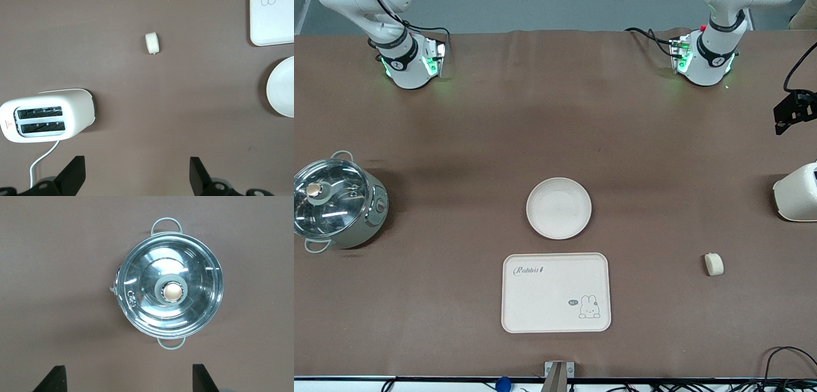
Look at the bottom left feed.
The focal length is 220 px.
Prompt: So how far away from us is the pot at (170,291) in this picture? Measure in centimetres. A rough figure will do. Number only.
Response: 44

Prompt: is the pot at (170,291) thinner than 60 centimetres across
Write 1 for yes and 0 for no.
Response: 1

